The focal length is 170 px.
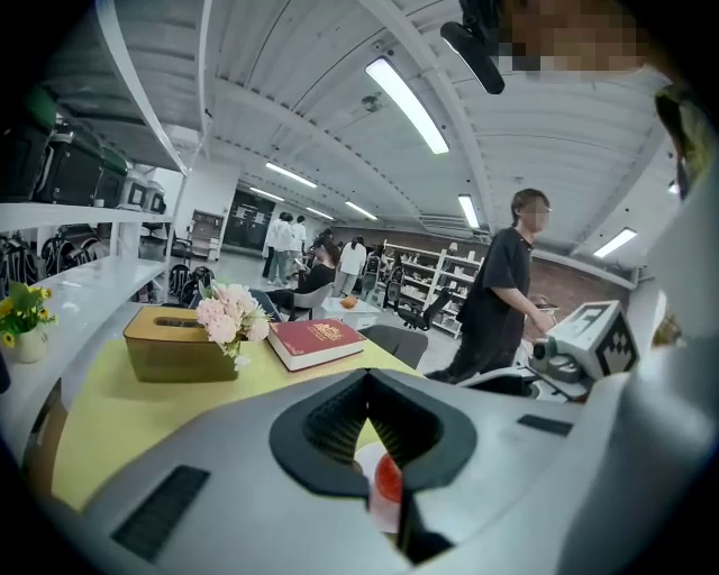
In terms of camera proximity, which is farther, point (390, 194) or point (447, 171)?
point (390, 194)

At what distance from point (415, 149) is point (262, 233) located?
17.099ft

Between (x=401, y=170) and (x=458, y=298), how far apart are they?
3.079 m

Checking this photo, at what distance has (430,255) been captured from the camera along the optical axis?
4387 mm

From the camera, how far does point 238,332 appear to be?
24.4 cm

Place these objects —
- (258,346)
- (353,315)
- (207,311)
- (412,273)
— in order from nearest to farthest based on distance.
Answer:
(207,311), (258,346), (353,315), (412,273)

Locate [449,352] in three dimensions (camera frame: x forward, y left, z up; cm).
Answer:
(285.4, -166.2, -123.7)

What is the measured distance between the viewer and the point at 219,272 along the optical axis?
3101 millimetres

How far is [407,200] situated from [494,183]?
6.820ft

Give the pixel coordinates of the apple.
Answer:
(389, 478)

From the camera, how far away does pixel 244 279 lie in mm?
3337

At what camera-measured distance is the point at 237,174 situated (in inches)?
143.77

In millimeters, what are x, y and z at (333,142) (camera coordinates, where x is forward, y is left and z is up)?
(2206, 442, 2293)

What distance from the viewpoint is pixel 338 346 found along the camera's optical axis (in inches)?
17.99

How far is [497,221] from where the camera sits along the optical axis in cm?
303.0

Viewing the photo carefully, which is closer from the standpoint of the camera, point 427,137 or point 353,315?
point 427,137

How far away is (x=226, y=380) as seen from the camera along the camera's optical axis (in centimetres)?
25.6

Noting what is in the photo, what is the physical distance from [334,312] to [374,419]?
1.880 metres
